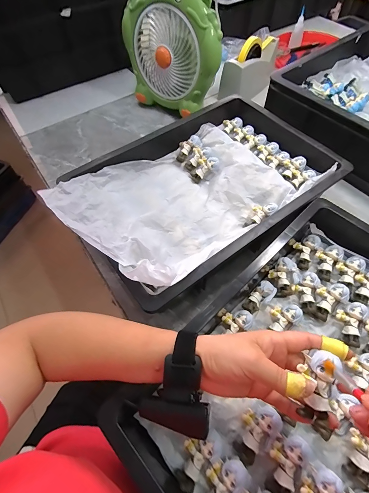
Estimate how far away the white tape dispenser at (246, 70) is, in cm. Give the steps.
Edge pixels: (251, 36), (251, 99)
True size ≈ 17.9 cm
Size in the image = 99 - 36 = 63 px
Focal length ≈ 260 px
Depth = focal length × true size / size in the image = 260 × 17.9 / 63 = 73.9 cm
